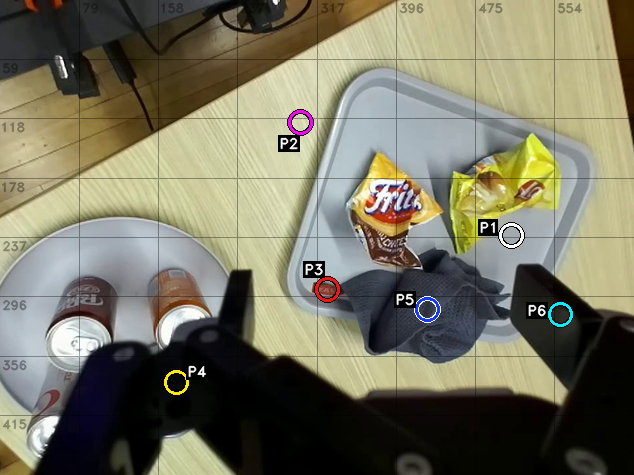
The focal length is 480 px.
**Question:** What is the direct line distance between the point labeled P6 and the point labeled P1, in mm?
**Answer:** about 610mm

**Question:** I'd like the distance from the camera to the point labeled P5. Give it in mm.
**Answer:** about 603mm

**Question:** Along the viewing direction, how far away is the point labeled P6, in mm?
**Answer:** about 137mm

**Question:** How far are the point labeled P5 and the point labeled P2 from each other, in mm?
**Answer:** about 274mm

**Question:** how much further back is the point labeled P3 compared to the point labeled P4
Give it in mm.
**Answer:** about 511mm

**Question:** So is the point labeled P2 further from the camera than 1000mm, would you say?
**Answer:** nope

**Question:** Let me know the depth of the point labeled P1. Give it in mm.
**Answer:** about 708mm

